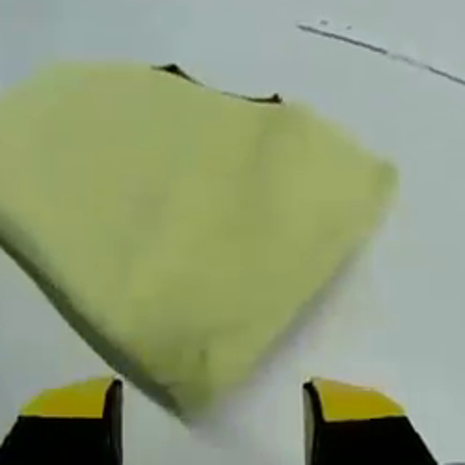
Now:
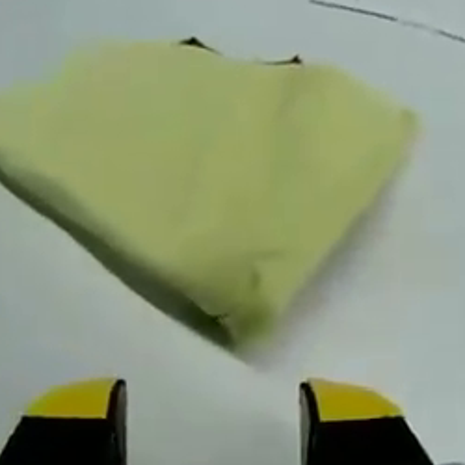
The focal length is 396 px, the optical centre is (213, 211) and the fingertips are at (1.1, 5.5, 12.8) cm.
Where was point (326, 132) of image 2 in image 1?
[295, 187]
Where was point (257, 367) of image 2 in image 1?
[209, 438]
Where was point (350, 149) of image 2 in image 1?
[319, 208]
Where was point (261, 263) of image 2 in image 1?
[211, 337]
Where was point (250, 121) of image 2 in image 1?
[218, 168]
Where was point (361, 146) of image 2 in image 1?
[331, 204]
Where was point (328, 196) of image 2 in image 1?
[289, 261]
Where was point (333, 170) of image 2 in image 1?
[301, 227]
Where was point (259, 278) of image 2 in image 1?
[207, 354]
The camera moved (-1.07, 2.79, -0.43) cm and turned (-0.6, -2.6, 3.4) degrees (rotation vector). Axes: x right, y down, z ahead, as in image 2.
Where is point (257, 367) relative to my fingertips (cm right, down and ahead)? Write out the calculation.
Same point in image 1: (209, 438)
Lens distortion: too large to triangulate
Depth by eye ≈ 14.8 cm
Right of the camera ≈ 1.7 cm
Down from the camera ≈ 6.2 cm
Offset = (right, down, depth) − fingertips = (1.7, 6.2, 14.8) − (1.1, 5.5, 12.8) = (0.6, 0.7, 2.0) cm
Between the fingers? no
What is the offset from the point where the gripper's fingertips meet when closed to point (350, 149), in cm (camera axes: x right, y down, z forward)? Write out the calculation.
Same point in image 1: (319, 208)
Lens distortion: small
Without the rotation = (319, 208) rotated by (0.6, 2.6, -3.4) degrees = (338, 197)
Parallax in y = 197 − 149 = 48 px
Pixels from centre = 197 − 211 = -14 px
Depth = (focal length × move down − pixels from centre × move ahead) / parallax = (396 × 2.79 − (-14) × (-0.43)) / 48 = (1104.84 − 6.02) / 48 = 1098.82 / 48 = 22.9 cm
Right of the camera ≈ 8.4 cm
Down from the camera ≈ -3.7 cm
Offset = (right, down, depth) − fingertips = (8.4, -3.7, 22.9) − (1.1, 5.5, 12.8) = (7.3, -9.2, 10.1) cm
Between the fingers? no
